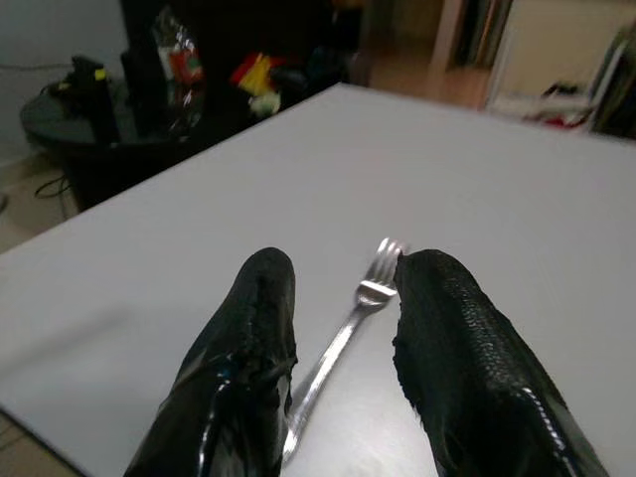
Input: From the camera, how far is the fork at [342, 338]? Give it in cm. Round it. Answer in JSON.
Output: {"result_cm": 29}
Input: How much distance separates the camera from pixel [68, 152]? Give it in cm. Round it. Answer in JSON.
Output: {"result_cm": 102}
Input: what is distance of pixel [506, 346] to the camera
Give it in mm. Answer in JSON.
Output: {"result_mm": 62}
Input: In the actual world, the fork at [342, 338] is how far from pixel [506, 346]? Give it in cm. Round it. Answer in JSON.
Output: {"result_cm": 23}
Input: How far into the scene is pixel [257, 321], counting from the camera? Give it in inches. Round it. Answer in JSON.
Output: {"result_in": 3}
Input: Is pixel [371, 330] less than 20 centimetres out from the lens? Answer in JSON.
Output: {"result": false}
